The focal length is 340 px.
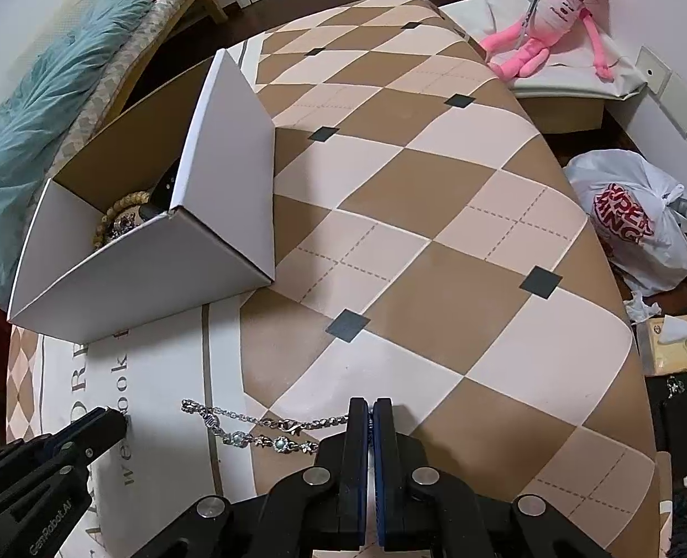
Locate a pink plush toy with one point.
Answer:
(548,1)

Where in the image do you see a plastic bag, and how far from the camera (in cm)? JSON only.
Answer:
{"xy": [632, 216], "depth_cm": 36.0}

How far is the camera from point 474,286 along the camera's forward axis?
0.436 feet

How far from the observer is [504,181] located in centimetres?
14.7

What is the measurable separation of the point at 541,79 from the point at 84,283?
708 mm

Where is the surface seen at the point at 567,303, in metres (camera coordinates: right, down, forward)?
(0.091, 0.008, 0.117)

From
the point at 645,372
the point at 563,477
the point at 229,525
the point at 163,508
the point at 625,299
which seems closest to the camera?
the point at 229,525

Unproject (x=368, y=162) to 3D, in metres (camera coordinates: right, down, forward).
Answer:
(0.012, -0.063, 0.175)

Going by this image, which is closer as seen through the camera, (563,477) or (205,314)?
(563,477)

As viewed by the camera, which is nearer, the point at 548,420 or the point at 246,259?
the point at 548,420

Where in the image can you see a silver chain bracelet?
(282,445)

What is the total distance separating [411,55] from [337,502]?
0.26 metres

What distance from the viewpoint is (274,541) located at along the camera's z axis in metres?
0.05

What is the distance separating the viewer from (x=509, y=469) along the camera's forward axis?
101 millimetres

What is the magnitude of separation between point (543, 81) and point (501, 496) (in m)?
0.67

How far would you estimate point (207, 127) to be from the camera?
0.12 meters

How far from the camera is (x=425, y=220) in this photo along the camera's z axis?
151 millimetres

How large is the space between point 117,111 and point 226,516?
39.07 inches

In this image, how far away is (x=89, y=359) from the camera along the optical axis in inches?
7.63

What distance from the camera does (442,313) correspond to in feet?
0.44

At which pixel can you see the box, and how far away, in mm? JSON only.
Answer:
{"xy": [150, 272], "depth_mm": 131}
